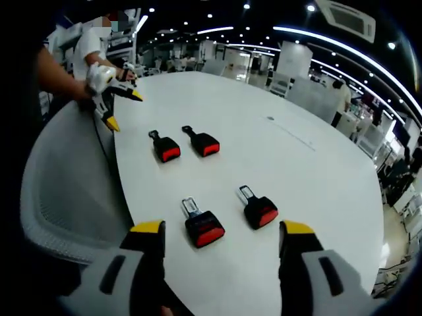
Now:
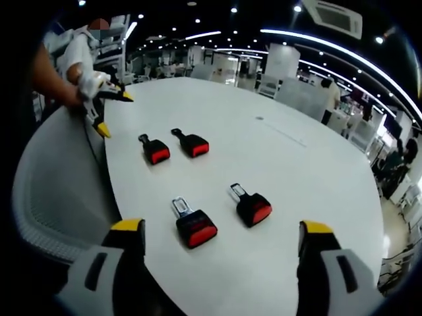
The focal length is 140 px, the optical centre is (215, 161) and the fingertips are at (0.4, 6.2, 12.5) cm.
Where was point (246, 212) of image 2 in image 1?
[253, 215]
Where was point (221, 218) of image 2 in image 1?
[228, 220]
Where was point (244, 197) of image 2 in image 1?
[252, 199]
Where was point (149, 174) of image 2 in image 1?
[159, 172]
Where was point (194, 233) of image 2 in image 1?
[202, 234]
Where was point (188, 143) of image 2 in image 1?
[199, 141]
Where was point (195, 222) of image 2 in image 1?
[203, 223]
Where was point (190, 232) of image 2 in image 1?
[199, 232]
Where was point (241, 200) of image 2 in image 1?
[248, 202]
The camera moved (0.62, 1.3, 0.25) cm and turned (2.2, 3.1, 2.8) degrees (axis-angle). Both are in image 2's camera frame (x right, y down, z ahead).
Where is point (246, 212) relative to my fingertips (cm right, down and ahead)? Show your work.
Match in image 1: (253, 215)
Lens distortion: small
Corrected for the turn = (253, 215) rotated by (-2.2, -3.1, -2.8) degrees = (248, 219)
Disparity in y = 219 - 212 = 7 px, too small to triangulate
Depth by eye ≈ 21.1 cm
Right of the camera ≈ 5.1 cm
Down from the camera ≈ 8.3 cm
From the fingertips = (right, down, depth) - fingertips = (5.1, 8.3, 21.1) - (0.4, 6.2, 12.5) = (4.7, 2.1, 8.6) cm
Between the fingers? no
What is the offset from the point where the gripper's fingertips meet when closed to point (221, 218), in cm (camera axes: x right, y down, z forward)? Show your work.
Match in image 1: (228, 220)
Lens distortion: small
Corrected for the turn = (228, 220) rotated by (-2.2, -3.1, -2.8) degrees = (224, 226)
Disparity in y = 226 - 218 = 8 px, too small to triangulate
Depth by eye ≈ 21.9 cm
Right of the camera ≈ 1.0 cm
Down from the camera ≈ 9.6 cm
From the fingertips = (right, down, depth) - fingertips = (1.0, 9.6, 21.9) - (0.4, 6.2, 12.5) = (0.6, 3.4, 9.4) cm
Between the fingers? no
